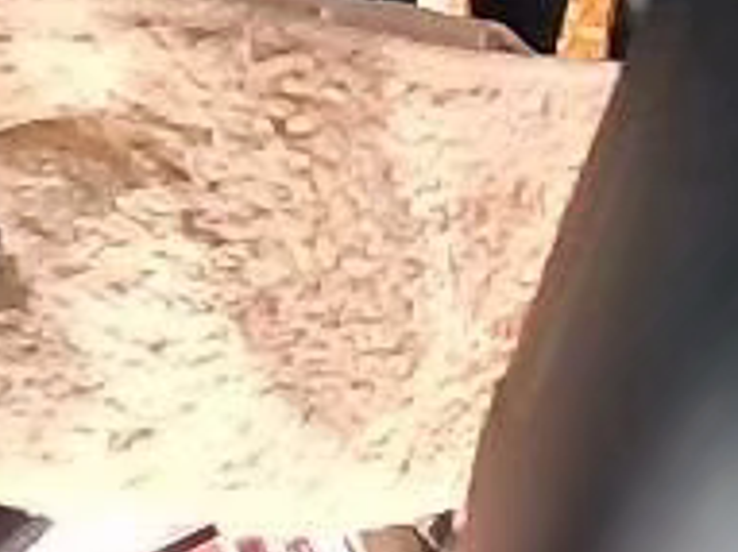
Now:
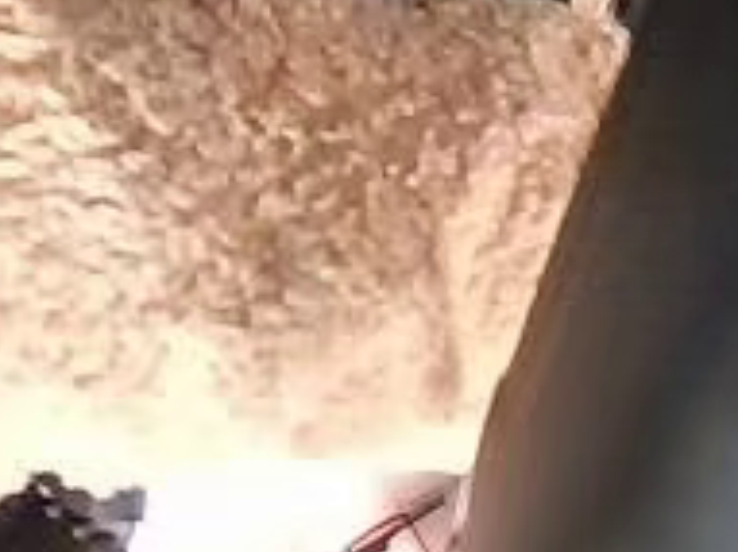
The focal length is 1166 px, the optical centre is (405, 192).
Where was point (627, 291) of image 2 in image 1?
on the gripper
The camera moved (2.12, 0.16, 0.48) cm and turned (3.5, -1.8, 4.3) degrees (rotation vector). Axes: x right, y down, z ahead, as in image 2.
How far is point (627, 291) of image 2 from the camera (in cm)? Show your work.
Same point in image 1: it moves with the camera, so can't triangulate
Estimated depth ≈ 6.7 cm
